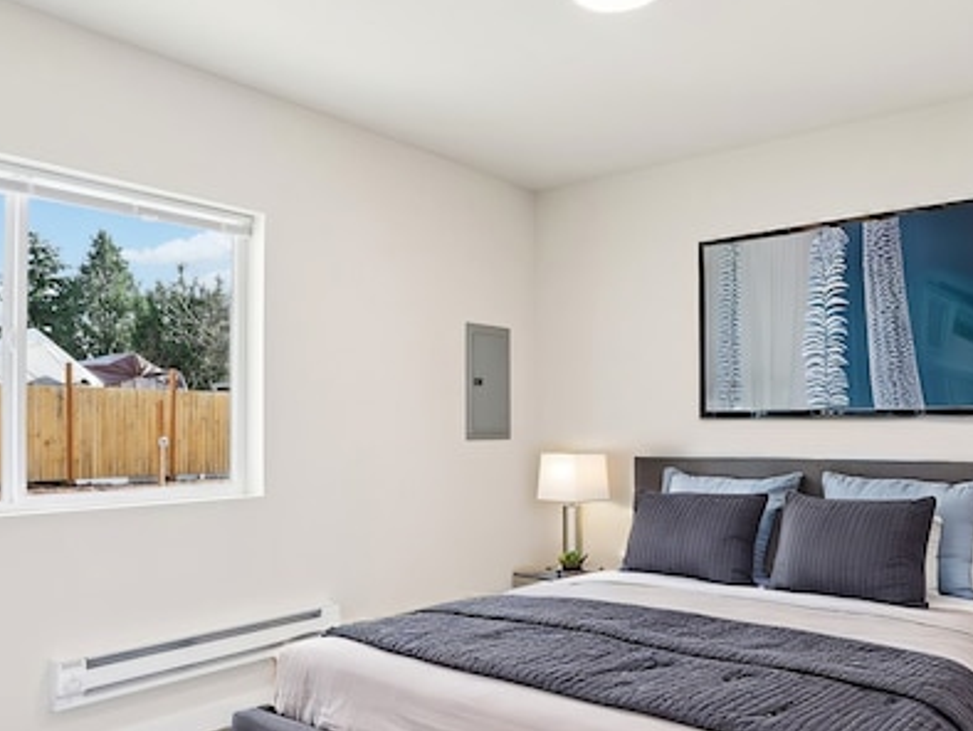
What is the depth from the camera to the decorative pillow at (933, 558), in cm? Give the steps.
Edge pixels: (935, 515), (931, 598)
Physical size parallel to the image plane ≈ 31.3 cm
Apparent size = sqrt((935 - 931)^2 + (598 - 515)^2) = 83 px
Focal length ≈ 880 px
Depth = focal length * physical size / apparent size = 880 * 31.3 / 83 = 331.9 cm
